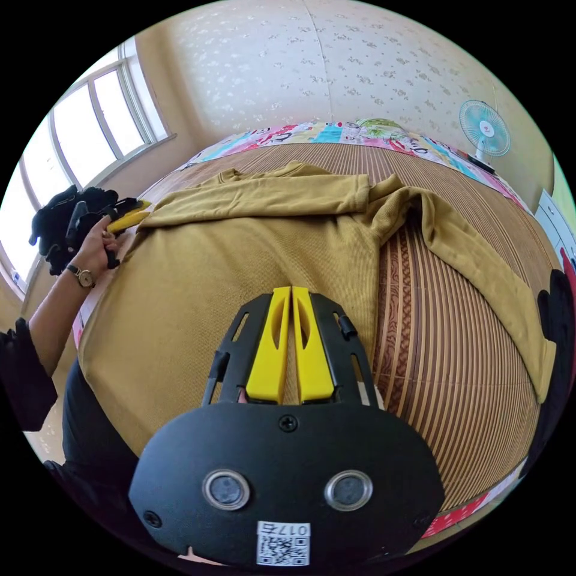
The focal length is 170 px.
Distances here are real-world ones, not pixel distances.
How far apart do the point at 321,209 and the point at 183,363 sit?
231 mm

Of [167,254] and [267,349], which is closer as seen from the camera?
[267,349]

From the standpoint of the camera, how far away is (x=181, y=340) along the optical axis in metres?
0.14

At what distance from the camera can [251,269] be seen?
7.00 inches

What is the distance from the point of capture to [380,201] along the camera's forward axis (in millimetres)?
186

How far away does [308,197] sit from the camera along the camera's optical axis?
217 mm

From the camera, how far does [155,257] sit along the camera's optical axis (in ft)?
0.74

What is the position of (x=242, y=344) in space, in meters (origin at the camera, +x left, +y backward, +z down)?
(0.022, -0.077, 0.025)

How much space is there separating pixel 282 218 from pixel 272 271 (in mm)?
90

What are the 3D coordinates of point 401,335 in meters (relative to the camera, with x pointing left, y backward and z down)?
(-0.100, -0.126, 0.037)

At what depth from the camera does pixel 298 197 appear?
8.69 inches

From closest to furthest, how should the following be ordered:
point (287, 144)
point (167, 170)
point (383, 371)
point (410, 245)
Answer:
point (383, 371)
point (410, 245)
point (287, 144)
point (167, 170)

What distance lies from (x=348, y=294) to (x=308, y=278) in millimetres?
42

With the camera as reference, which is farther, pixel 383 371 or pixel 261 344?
pixel 383 371

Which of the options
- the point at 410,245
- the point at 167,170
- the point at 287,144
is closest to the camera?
the point at 410,245

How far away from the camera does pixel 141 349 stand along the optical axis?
0.14m

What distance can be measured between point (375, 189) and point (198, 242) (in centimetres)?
26.2

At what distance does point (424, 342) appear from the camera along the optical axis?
11.7 centimetres

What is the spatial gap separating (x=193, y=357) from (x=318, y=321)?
0.12 metres

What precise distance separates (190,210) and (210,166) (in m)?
0.48

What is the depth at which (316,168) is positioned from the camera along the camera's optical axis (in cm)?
27.5

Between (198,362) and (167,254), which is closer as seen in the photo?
(198,362)

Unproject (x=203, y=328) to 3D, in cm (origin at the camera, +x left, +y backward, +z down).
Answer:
(8.3, -14.8, 3.4)
